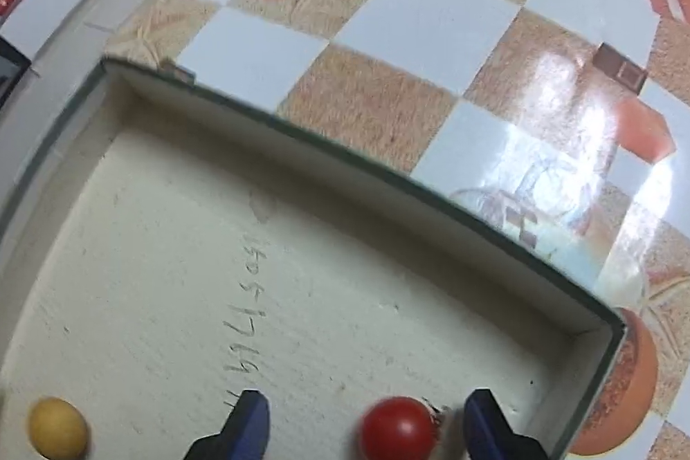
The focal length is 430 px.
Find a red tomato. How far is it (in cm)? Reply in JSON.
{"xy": [397, 435], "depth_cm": 11.2}
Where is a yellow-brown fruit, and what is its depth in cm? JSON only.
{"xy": [58, 430], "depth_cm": 11.9}
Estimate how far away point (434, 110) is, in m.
0.149
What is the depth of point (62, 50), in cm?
92.9
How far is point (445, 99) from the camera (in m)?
0.149
